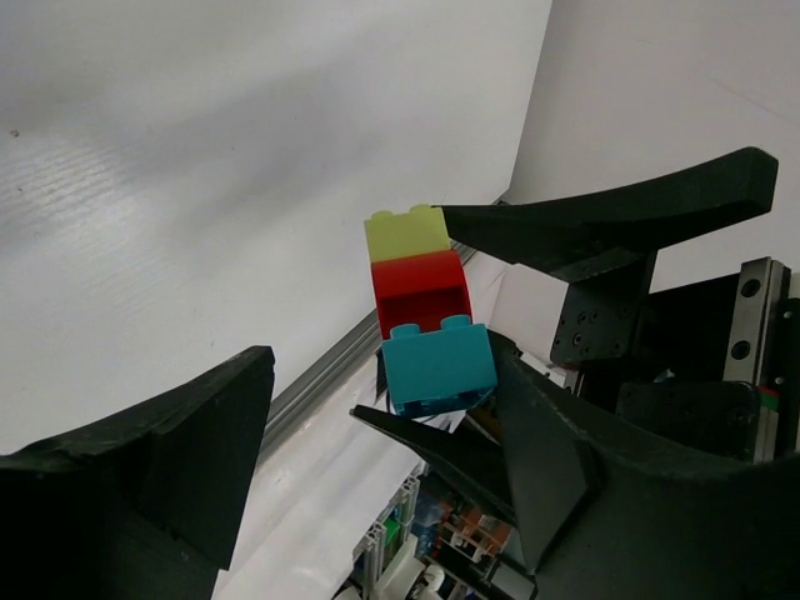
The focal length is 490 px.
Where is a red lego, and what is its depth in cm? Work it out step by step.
Position in the image: (420, 290)
Opposite edges: (377, 301), (465, 285)
Span in pixels = sqrt((465 - 377)^2 + (301 - 285)^2) = 89 px
Real span: about 3.1 cm
Depth = focal length * real span / span in pixels = 490 * 3.1 / 89 = 17.1 cm
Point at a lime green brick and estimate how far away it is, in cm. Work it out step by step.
Position in the image: (415, 231)
Opposite edges: (366, 239), (445, 225)
Span in pixels = sqrt((445 - 366)^2 + (239 - 225)^2) = 80 px
Real span: about 3.1 cm
Depth = focal length * real span / span in pixels = 490 * 3.1 / 80 = 19.0 cm
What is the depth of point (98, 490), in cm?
6.4
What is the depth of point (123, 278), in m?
0.259
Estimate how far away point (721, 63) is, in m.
0.558
